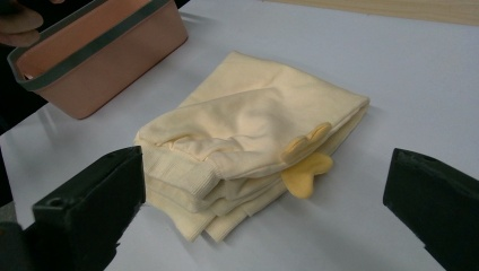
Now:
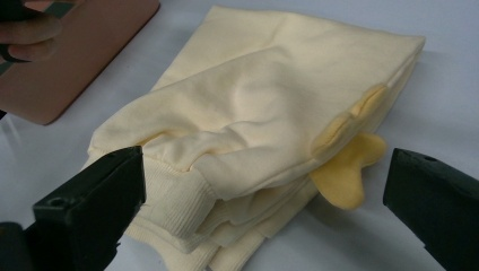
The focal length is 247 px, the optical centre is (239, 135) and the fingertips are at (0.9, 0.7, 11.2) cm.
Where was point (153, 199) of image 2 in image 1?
[178, 174]
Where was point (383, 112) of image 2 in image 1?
[337, 142]
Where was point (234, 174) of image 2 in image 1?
[234, 164]
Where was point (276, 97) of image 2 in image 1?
[266, 122]
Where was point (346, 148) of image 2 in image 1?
[306, 160]
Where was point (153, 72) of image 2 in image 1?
[177, 90]
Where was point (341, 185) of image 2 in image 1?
[300, 183]
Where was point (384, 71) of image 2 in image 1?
[337, 116]
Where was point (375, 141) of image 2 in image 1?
[326, 159]
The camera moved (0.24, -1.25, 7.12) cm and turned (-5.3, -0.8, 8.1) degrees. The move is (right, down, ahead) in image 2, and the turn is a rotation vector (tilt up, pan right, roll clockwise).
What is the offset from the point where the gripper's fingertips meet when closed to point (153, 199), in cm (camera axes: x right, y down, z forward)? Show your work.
In image 1: (178, 174)
Lens distortion: small
Corrected for the turn = (178, 174) rotated by (5.3, 0.8, -8.1) degrees = (187, 159)
Disparity in y = 159 - 199 = -40 px
Pixels from centre = 159 - 135 = 24 px
Depth = (focal length × move down - pixels from centre × move ahead) / disparity = (247 × (-1.25) - 24 × 7.12) / (-40) = (-308.75 - 170.88) / (-40) = -479.63 / (-40) = 12.0 cm
Right of the camera = (x - centre x) × depth / focal length = (153 - 239) × 12.0 / 247 = -4.2 cm
Down from the camera = (y - centre y) × depth / focal length = (199 - 135) × 12.0 / 247 = 3.1 cm
From the fingertips = (right, down, depth) - fingertips = (-4.2, 3.1, 12.0) - (0.9, 0.7, 11.2) = (-5.1, 2.4, 0.8) cm
Between the fingers? no
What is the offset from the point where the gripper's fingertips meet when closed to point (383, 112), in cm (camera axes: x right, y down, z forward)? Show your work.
In image 1: (337, 142)
Lens distortion: small
Corrected for the turn = (337, 142) rotated by (5.3, 0.8, -8.1) degrees = (340, 105)
Disparity in x = 340 - 383 = -43 px
Pixels from centre = 340 - 239 = 101 px
Depth = (focal length × move right - pixels from centre × move ahead) / disparity = (247 × 0.24 - 101 × 7.12) / (-43) = (59.28 - 719.12) / (-43) = -659.84 / (-43) = 15.3 cm
Right of the camera = (x - centre x) × depth / focal length = (383 - 239) × 15.3 / 247 = 8.9 cm
Down from the camera = (y - centre y) × depth / focal length = (112 - 135) × 15.3 / 247 = -1.4 cm
From the fingertips = (right, down, depth) - fingertips = (8.9, -1.4, 15.3) - (0.9, 0.7, 11.2) = (8.0, -2.1, 4.1) cm
Between the fingers? no
